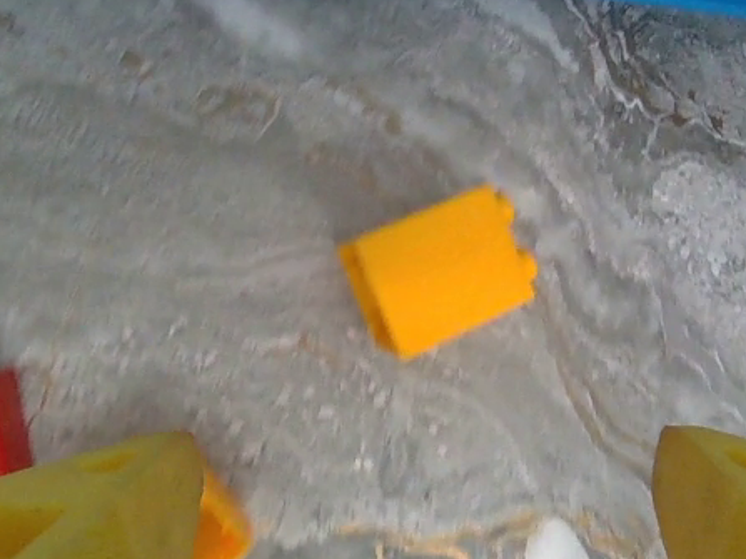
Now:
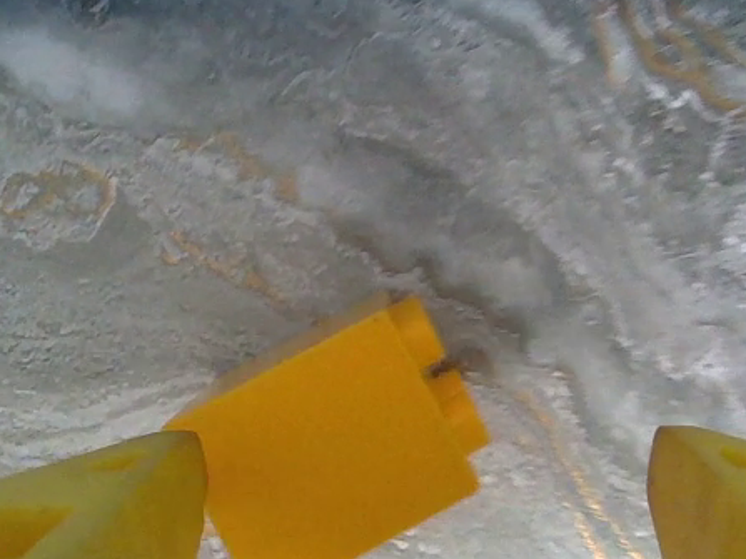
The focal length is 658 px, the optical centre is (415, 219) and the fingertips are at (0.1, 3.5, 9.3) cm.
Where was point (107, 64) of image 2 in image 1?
[282, 22]
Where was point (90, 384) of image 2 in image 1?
[246, 240]
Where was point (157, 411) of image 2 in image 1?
[292, 264]
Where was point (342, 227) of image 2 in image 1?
[427, 153]
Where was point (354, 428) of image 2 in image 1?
[466, 252]
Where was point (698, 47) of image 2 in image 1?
[644, 74]
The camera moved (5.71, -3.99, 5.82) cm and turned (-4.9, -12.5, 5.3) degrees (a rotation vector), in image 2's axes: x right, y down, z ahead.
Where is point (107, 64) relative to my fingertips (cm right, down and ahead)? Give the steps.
Same point in image 1: (282, 22)
Lens distortion: small
Without the rotation = (282, 22) rotated by (4.9, 12.5, -5.3) degrees = (405, -29)
Shift in x = 405 - 107 = 298 px
Pixels from centre = 405 - 415 = -10 px
Depth = (focal length * move right - pixels from centre * move ahead) / shift = (658 * 5.71 - (-10) * 5.82) / 298 = (3757.18 - (-58.2)) / 298 = 3815.38 / 298 = 12.8 cm
Right of the camera = (x - centre x) * depth / focal length = (107 - 415) * 12.8 / 658 = -6.0 cm
Down from the camera = (y - centre y) * depth / focal length = (64 - 219) * 12.8 / 658 = -3.0 cm
From the fingertips = (right, down, depth) - fingertips = (-6.0, -3.0, 12.8) - (0.1, 3.5, 9.3) = (-6.1, -6.5, 3.5) cm
Would closing now pinch that exact spot? no
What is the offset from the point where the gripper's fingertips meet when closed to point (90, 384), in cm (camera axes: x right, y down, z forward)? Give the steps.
Same point in image 1: (246, 240)
Lens distortion: small
Without the rotation = (246, 240) rotated by (4.9, 12.5, -5.3) degrees = (393, 192)
Shift in x = 393 - 90 = 303 px
Pixels from centre = 393 - 415 = -22 px
Depth = (focal length * move right - pixels from centre * move ahead) / shift = (658 * 5.71 - (-22) * 5.82) / 303 = (3757.18 - (-128.04)) / 303 = 3885.22 / 303 = 12.8 cm
Right of the camera = (x - centre x) * depth / focal length = (90 - 415) * 12.8 / 658 = -6.3 cm
Down from the camera = (y - centre y) * depth / focal length = (384 - 219) * 12.8 / 658 = 3.2 cm
From the fingertips = (right, down, depth) - fingertips = (-6.3, 3.2, 12.8) - (0.1, 3.5, 9.3) = (-6.4, -0.3, 3.5) cm
Would closing now pinch that exact spot? no
